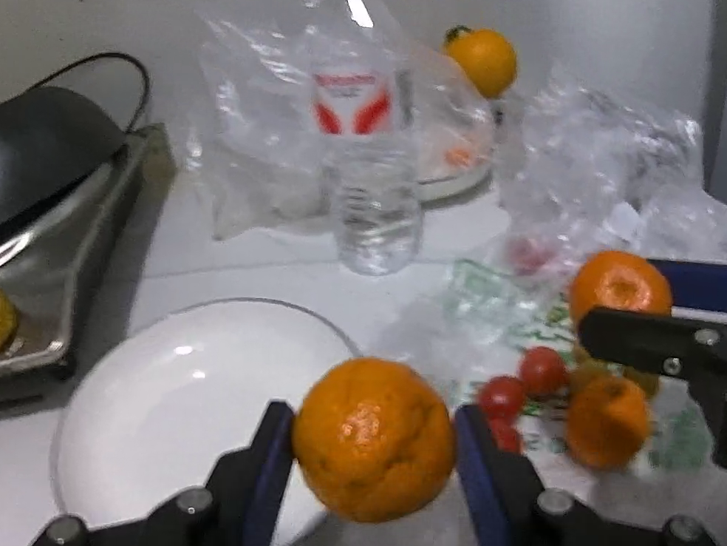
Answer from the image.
The orange near [371, 430] width, in cm? Tell me briefly.
Answer: The orange near [371, 430] has a width of 4.1 centimetres.
